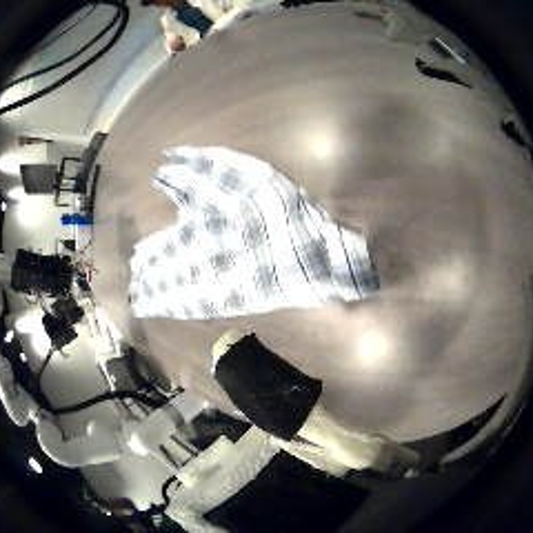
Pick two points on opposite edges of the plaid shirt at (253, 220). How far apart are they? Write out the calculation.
Actual size ≈ 20.5 cm
Edges: (253, 158), (253, 312)
Size in the image = 312 - 158 = 154 px
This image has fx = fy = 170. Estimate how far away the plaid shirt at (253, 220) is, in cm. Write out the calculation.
Distance from the camera = focal length · actual size / size in the image = 170 · 20.5 / 154 = 22.6 cm
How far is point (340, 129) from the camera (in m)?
0.163
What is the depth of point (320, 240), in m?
0.154
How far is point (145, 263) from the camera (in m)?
0.361
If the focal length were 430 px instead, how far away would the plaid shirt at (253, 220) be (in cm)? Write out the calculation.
Distance from the camera = focal length · actual size / size in the image = 430 · 20.5 / 154 = 57.2 cm
